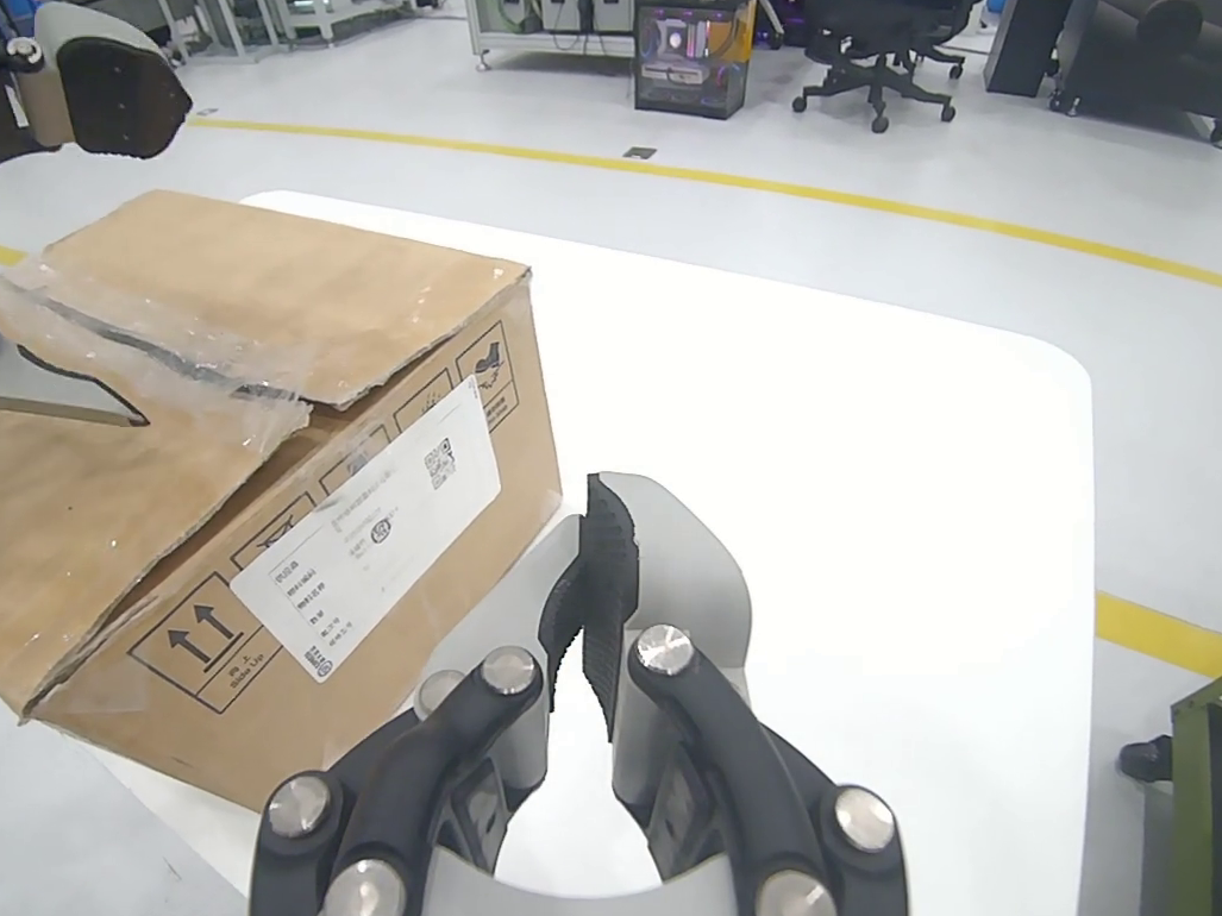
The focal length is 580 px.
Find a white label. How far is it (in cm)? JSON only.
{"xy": [326, 582], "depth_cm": 22.3}
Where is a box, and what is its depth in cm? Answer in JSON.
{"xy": [94, 569], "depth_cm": 16.7}
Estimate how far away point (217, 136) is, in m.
2.765
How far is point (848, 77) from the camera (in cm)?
240.1
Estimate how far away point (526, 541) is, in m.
0.353
